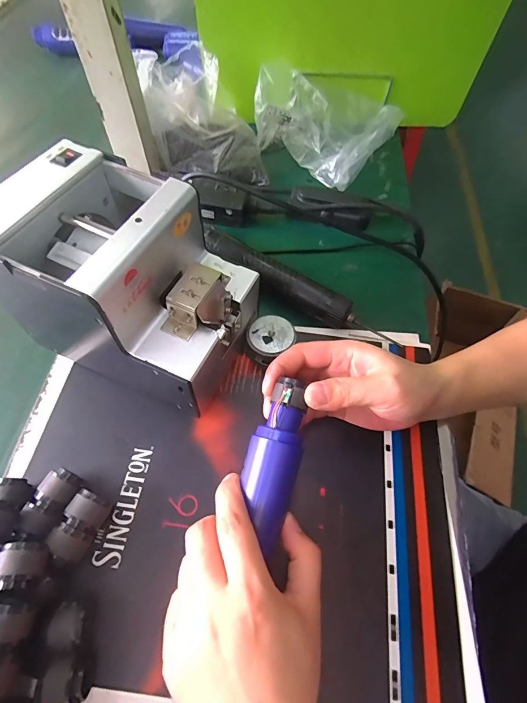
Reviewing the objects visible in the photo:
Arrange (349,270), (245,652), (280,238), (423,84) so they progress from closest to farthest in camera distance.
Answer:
(245,652) < (349,270) < (280,238) < (423,84)

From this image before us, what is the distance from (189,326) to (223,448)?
0.372 feet

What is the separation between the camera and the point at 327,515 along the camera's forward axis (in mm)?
296

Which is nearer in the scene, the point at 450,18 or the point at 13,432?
the point at 13,432

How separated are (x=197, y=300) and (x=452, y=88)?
0.571 meters

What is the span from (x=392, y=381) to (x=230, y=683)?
20.6cm

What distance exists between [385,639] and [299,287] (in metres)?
0.314

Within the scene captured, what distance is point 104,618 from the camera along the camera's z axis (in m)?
0.257

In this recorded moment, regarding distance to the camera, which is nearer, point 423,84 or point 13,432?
point 13,432

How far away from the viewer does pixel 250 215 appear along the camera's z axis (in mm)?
481

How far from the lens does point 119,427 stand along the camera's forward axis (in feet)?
1.083

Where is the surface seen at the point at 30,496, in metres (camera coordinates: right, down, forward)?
(-0.179, 0.112, 0.281)

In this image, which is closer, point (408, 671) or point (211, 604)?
point (211, 604)

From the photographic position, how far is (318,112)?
50.7 cm

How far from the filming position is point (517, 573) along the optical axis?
0.361 m

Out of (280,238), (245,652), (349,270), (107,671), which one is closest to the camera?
(245,652)

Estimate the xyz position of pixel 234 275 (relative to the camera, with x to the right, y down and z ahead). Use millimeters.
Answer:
(-25, -68, 325)

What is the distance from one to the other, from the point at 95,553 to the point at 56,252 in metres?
0.230

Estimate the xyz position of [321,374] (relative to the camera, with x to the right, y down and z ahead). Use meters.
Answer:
(0.050, 0.021, 0.306)

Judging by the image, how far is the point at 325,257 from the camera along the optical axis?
44.6 centimetres

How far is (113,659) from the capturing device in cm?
24.6

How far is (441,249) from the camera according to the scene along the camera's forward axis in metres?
1.767

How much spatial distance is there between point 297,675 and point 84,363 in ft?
0.987
